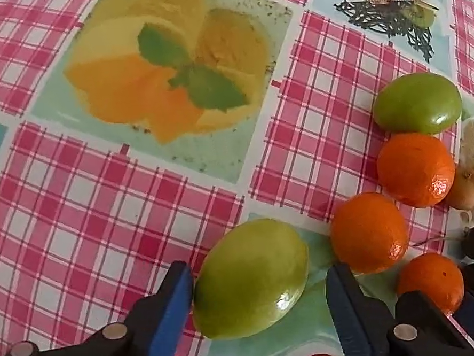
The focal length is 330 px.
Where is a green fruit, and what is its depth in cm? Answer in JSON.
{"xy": [252, 279], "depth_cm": 11.2}
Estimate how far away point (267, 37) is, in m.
0.174
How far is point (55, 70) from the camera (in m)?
0.144
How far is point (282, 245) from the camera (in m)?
0.119
